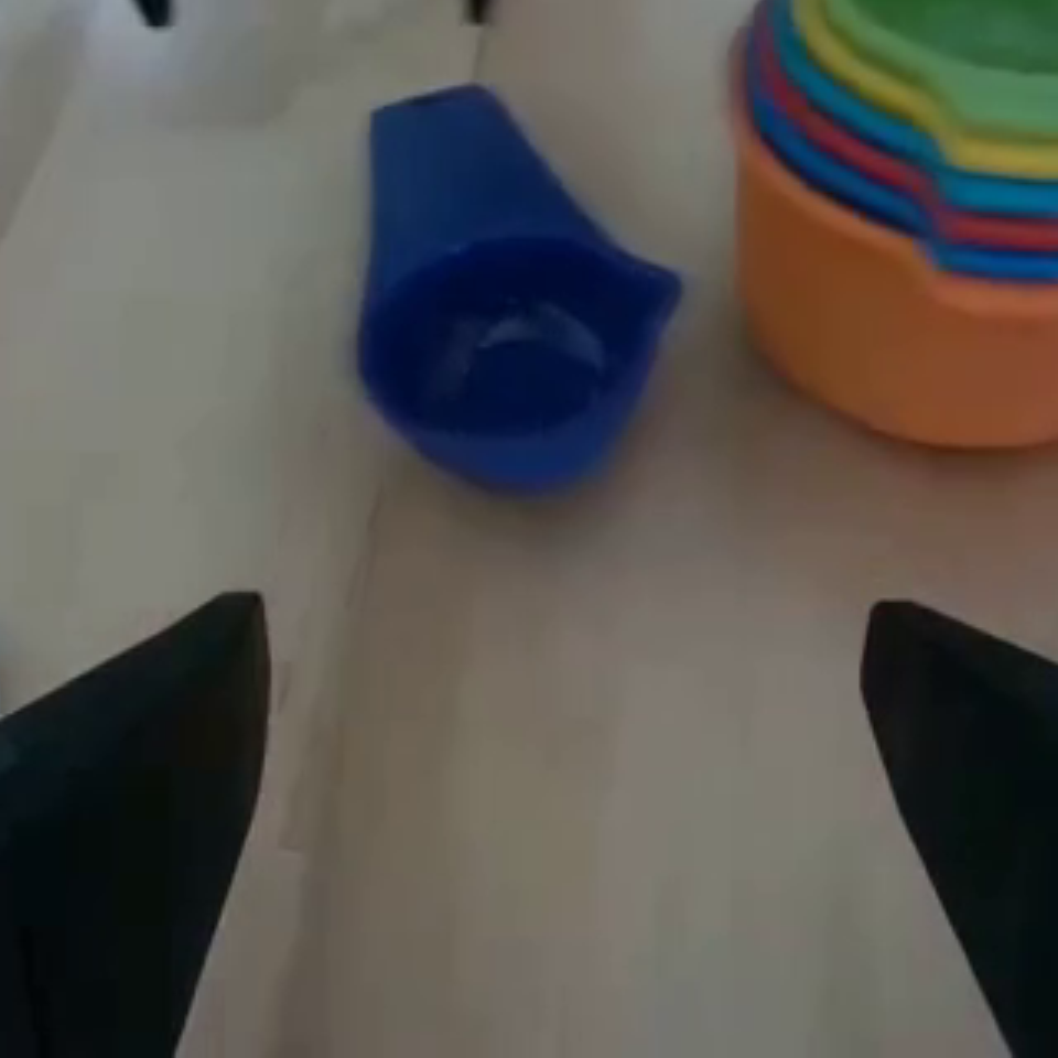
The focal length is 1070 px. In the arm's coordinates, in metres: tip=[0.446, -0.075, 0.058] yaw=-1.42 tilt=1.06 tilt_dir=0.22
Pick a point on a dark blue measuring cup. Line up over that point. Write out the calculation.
Dark blue measuring cup: pixel (514, 312)
Going straight down, the gripper lands at: (624, 862)
Gap right in the picture ~ -0.013 m
Gap up in the picture ~ 0.097 m
Picture right, in the arm's axes = (cos(yaw), sin(yaw)) = (cos(-1.42), sin(-1.42)) = (0.150, -0.989)
Picture up, in the arm's axes = (-sin(yaw), cos(yaw)) = (0.989, 0.150)
Move = gap right * picture right + gap up * picture up = -0.013 * (0.150, -0.989) + 0.097 * (0.989, 0.150) = (0.094, 0.027) m
New position = tip + move = (0.446, -0.075) + (0.094, 0.027) = (0.540, -0.048) m
Length of the move = sqrt(0.094**2 + 0.027**2) = 0.098 m
Lined up to begin with (within 0.02 m)? 0.098 >= 0.02, so no
